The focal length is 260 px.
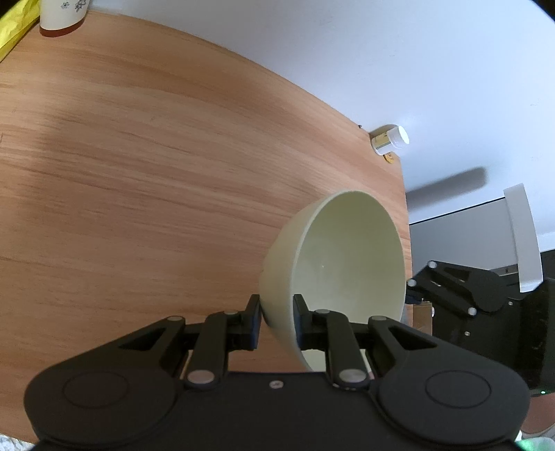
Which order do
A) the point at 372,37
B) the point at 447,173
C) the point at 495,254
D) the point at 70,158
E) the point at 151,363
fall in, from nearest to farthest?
the point at 151,363 → the point at 70,158 → the point at 372,37 → the point at 495,254 → the point at 447,173

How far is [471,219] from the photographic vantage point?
0.528 m

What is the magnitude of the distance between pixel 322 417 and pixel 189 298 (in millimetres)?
207

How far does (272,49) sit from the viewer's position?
0.313 metres

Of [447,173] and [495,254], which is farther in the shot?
[447,173]

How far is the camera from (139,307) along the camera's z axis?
20.0cm

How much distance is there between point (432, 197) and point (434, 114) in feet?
1.178

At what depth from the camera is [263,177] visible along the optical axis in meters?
0.308

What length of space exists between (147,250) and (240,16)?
313mm

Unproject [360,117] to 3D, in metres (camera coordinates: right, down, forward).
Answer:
(0.154, -0.229, 0.448)

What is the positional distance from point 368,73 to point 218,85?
0.236m

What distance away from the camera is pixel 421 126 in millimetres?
447

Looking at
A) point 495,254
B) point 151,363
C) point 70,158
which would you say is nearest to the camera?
point 151,363

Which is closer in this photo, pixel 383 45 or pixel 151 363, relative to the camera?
pixel 151 363

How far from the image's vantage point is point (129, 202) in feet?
0.689

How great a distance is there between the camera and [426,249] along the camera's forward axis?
24.70 inches

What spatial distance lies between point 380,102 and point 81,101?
454 mm

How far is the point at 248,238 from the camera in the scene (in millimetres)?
281

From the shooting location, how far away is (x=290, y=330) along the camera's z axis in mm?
107

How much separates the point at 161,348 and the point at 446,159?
692 mm

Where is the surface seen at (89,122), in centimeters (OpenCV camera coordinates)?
(-18.8, -11.3, 19.0)

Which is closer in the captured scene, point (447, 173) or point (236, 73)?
point (236, 73)

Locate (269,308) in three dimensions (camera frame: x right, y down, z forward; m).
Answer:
(-0.005, 0.033, 0.119)
